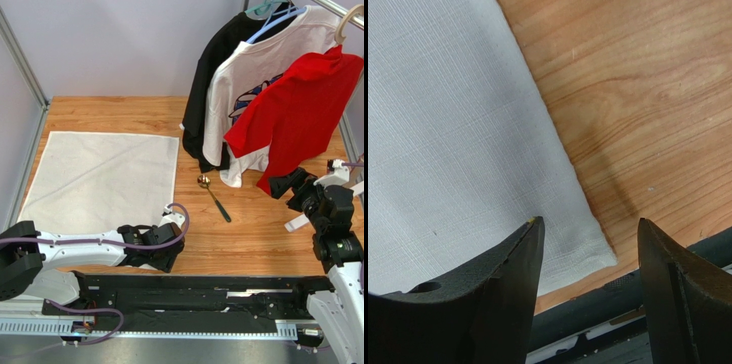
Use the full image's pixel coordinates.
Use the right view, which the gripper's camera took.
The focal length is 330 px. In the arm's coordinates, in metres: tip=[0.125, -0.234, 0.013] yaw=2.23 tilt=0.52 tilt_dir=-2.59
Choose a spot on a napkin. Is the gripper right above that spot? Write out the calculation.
Napkin: pixel (393, 129)
Going straight down, the gripper lands at: (589, 219)
Error right in the picture ≈ -0.081 m
Error up in the picture ≈ 0.045 m
Picture right, in the arm's axes = (cos(yaw), sin(yaw)) = (cos(2.23), sin(2.23)) = (-0.612, 0.790)
Picture up, in the arm's axes = (-sin(yaw), cos(yaw)) = (-0.790, -0.612)
Move = error right * picture right + error up * picture up = -0.081 * (-0.612, 0.790) + 0.045 * (-0.790, -0.612) = (0.014, -0.092) m
Target = tip + move = (0.125, -0.234) + (0.014, -0.092) = (0.139, -0.326) m
Distance to move = sqrt(0.014^2 + (-0.092)^2) = 0.093 m
Lined up (within 0.02 m)? 0.093 >= 0.02, so no
